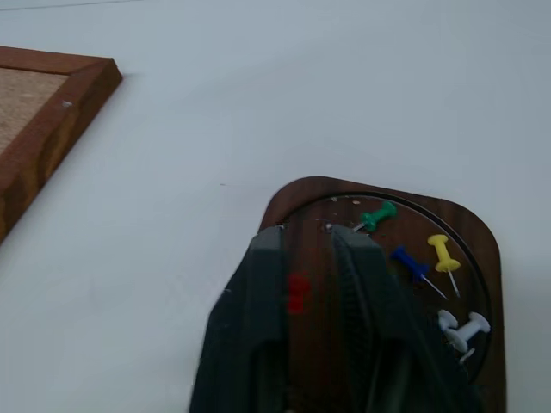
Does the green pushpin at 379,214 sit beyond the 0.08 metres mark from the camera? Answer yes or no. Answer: Yes.
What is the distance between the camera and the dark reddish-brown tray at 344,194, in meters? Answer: Roughly 0.151 metres.
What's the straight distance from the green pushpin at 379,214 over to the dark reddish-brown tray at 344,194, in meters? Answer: ~0.017 metres
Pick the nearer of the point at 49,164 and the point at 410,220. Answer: Going with the point at 410,220.
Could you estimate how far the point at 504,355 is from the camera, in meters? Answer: 0.116 metres or so.
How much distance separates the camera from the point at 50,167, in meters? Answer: 0.172 metres.
